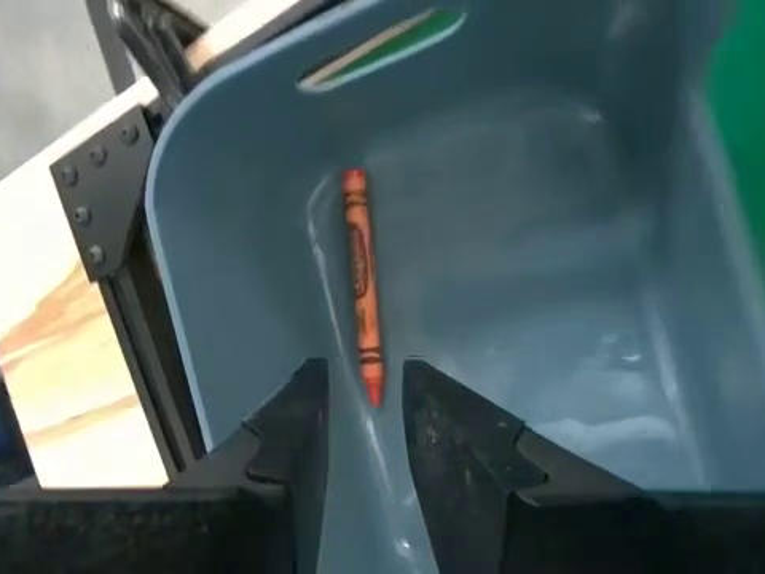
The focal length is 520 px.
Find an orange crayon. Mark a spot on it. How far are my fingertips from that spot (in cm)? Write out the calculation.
Where the fingertips would meet: at (368, 382), depth ~ 11.0 cm
Orange crayon: at (356, 192), depth ~ 20.0 cm
Ahead = object depth - fingertip depth = 20.0 - 11.0 = 9.0 cm
Right of the fingertips ~ 0.4 cm
Down from the fingertips ~ -5.8 cm
Total distance = sqrt(ahead**2 + right**2 + down**2) = sqrt(9.0**2 + 0.4**2 + (-5.8)**2) = 10.7 cm
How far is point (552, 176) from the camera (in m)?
0.18
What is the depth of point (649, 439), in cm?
17.3
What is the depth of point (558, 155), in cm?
17.6
